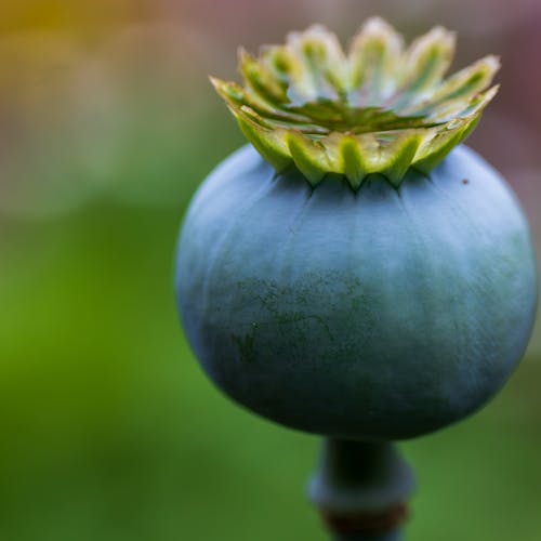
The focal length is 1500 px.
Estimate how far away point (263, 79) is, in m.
0.175
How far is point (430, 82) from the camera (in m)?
0.178
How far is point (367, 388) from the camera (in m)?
0.161
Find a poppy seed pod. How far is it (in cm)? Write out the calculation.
Position in the image: (357, 240)
Endpoints: (364, 26), (364, 438)
Size in the image = 438 - 26 = 412 px
Real size: about 4.5 cm
Depth = focal length * real size / size in the image = 1500 * 4.5 / 412 = 16.4 cm
